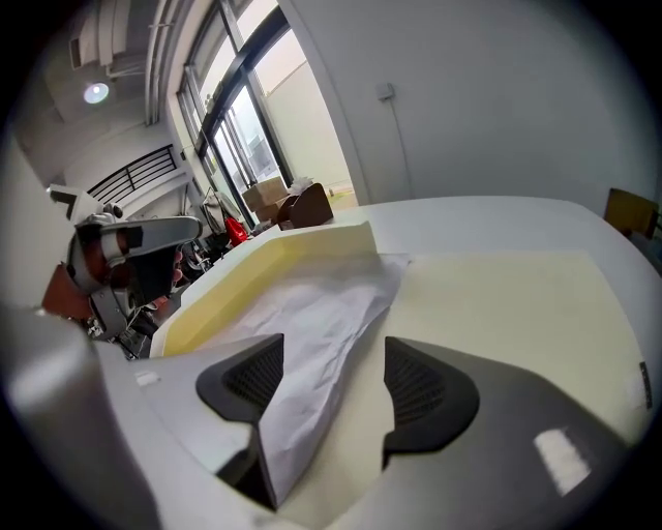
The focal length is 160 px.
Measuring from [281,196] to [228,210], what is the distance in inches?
85.55

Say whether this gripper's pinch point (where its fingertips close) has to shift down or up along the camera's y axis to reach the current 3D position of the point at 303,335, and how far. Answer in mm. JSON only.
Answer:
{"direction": "down", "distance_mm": 23}

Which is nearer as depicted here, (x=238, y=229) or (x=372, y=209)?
(x=372, y=209)

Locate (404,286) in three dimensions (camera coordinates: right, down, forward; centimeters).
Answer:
(7.9, 2.7, 16.4)

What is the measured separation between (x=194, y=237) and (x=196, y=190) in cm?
483.8

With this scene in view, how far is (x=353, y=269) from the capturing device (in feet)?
0.711

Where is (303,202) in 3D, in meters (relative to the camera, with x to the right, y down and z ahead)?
(-0.086, -0.170, 0.428)

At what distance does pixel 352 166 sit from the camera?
36.73 inches

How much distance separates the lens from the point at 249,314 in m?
0.207

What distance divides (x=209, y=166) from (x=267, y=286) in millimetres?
4181

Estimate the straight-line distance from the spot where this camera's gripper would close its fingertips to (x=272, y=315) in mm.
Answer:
113

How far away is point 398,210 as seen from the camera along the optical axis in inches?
14.93

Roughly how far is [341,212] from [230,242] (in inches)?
121.10

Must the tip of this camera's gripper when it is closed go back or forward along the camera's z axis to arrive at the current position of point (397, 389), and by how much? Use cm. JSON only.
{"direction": "back", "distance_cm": 3.8}

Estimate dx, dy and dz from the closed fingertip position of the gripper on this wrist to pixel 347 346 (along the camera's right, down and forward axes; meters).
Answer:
(0.018, 0.019, 0.016)

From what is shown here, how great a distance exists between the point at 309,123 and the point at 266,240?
152.7 cm

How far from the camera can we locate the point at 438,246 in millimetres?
201

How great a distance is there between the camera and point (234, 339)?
0.567 feet

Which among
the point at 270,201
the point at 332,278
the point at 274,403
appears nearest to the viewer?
the point at 274,403

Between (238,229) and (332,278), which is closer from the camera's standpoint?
(332,278)

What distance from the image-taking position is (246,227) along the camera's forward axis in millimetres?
2993

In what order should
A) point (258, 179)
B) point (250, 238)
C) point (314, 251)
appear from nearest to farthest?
point (314, 251) → point (250, 238) → point (258, 179)

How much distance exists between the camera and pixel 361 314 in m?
0.149

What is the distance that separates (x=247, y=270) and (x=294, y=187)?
1.031ft

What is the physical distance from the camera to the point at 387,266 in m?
0.201

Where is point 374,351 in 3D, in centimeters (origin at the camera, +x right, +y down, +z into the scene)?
(3.4, 7.4, 11.7)

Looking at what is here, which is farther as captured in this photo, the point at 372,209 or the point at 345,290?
the point at 372,209
